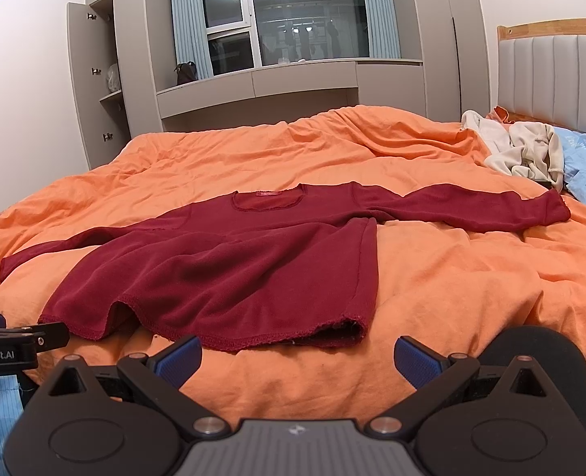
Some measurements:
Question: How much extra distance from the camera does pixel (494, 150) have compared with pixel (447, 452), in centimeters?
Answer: 71.8

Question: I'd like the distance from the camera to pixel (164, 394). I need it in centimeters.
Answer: 6.4

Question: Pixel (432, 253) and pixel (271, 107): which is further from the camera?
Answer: pixel (271, 107)

